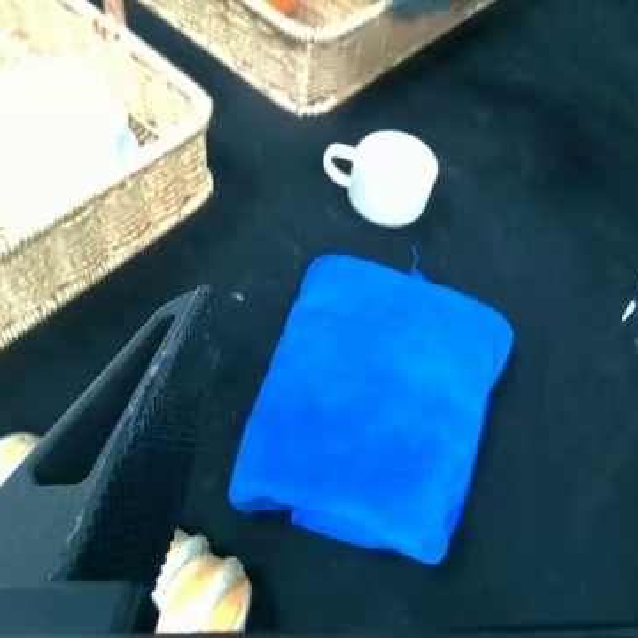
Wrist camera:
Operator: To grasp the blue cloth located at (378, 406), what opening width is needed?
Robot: My estimate is 11.4 centimeters.
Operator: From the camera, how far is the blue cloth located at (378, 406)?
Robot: About 28.9 centimeters from the camera.
